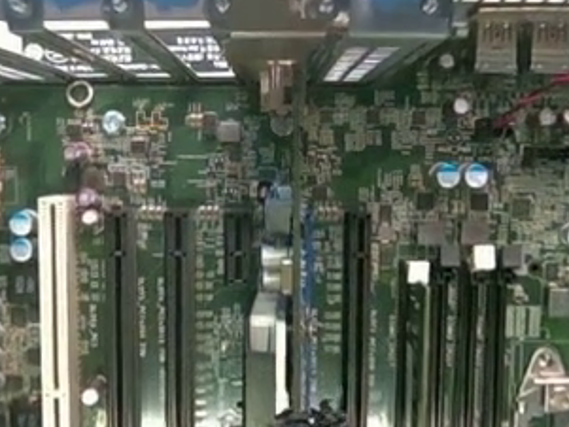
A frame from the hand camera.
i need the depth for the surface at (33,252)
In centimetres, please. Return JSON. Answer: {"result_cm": 25.3}
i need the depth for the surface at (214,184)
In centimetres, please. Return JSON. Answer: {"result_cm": 25.7}
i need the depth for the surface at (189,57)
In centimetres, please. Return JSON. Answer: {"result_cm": 20.0}
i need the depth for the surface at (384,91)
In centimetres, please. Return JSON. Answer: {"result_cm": 25.5}
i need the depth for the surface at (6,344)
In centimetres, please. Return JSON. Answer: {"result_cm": 25.9}
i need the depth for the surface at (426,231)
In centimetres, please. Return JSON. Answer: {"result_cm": 25.7}
